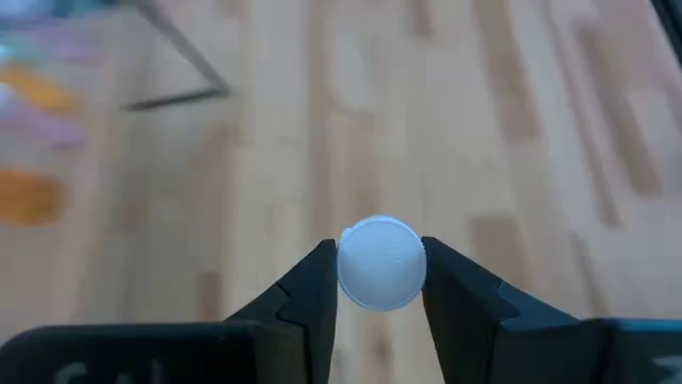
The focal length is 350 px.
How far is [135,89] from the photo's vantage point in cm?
49.5

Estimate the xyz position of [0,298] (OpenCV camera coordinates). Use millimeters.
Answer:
(-435, 130, 433)

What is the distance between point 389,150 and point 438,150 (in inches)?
2.06

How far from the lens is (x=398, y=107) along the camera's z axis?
1.301ft

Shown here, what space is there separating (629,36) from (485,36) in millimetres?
144

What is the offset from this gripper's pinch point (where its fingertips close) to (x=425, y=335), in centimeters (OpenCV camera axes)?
(6.5, 11.0, 20.8)

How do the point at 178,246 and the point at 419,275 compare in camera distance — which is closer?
the point at 419,275

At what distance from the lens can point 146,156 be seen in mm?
453

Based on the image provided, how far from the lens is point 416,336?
0.318 metres

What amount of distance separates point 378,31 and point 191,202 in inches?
12.39

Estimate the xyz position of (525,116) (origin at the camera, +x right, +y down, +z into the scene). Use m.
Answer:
(0.191, -0.082, 0.360)

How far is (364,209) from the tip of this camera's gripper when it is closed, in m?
0.258

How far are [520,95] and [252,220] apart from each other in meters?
0.325

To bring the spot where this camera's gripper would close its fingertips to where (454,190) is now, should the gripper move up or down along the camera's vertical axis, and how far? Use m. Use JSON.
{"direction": "up", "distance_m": 0.024}

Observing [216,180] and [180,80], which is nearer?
[216,180]

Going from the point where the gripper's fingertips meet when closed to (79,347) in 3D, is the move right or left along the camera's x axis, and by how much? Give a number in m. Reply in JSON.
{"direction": "left", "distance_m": 0.038}

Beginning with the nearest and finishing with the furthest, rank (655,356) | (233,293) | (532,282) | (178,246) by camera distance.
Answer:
(655,356) < (532,282) < (233,293) < (178,246)

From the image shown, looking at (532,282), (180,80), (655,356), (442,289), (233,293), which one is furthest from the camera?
(180,80)

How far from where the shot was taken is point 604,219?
1.032 feet

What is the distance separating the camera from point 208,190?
1.365 ft

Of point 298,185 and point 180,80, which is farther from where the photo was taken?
point 180,80

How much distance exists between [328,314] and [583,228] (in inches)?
12.64

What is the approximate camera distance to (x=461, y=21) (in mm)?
413

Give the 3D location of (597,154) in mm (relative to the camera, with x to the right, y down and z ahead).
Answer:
(247, -40, 333)

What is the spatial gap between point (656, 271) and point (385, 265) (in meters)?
0.328

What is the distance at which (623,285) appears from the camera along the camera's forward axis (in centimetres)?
29.6

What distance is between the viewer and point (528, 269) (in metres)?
0.316
